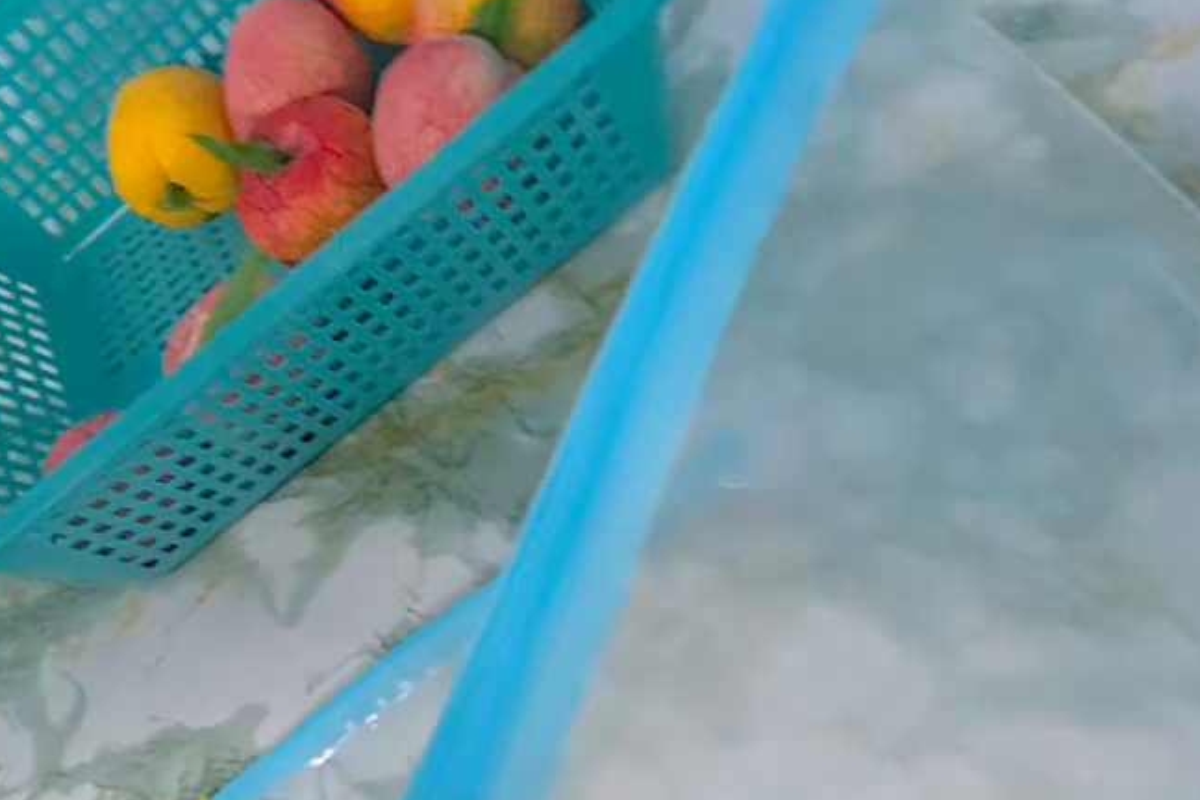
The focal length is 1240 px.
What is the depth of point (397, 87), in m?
0.465
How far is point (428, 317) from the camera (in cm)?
46.2
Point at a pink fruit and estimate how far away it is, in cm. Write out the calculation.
Position in the image: (445, 78)
Edge pixels: (372, 148), (487, 43)
Apparent span = √((487 − 372)² + (148 − 43)²) = 156 px
True span ≈ 5.5 cm
Distance from the camera = focal length × true span / apparent span = 1240 × 5.5 / 156 = 43.7 cm
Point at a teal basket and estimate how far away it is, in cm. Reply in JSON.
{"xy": [13, 295], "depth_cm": 60.2}
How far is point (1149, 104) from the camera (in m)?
0.409
